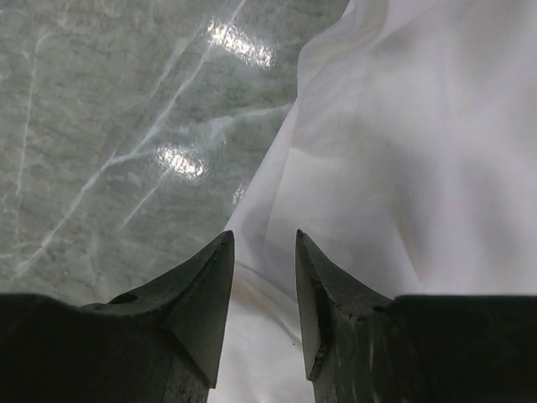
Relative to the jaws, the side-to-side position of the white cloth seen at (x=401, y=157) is 0.060 metres to the right.
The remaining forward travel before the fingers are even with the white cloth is 0.026 metres.
